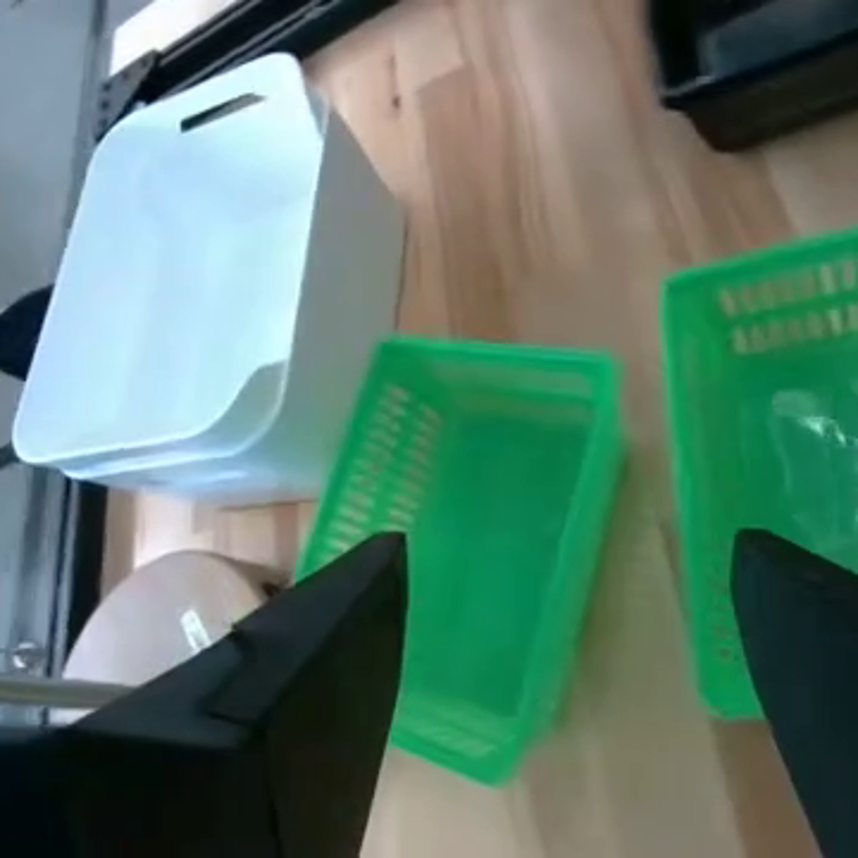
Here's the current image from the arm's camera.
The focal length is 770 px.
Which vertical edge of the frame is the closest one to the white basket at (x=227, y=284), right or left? left
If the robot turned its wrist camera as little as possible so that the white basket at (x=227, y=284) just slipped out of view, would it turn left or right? right
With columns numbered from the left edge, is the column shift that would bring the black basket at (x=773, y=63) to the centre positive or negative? negative
